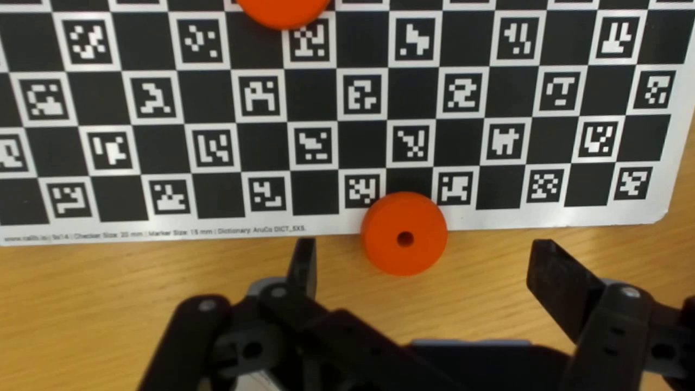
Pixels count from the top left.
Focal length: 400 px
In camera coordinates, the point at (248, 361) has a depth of 11.3 cm.
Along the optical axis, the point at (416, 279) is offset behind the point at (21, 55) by 4.7 cm.
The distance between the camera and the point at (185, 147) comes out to 15.9 cm.
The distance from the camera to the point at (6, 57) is 14.4 cm.
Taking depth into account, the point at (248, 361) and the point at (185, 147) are 8.9 cm apart.
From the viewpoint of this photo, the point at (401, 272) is 17.2 cm away.
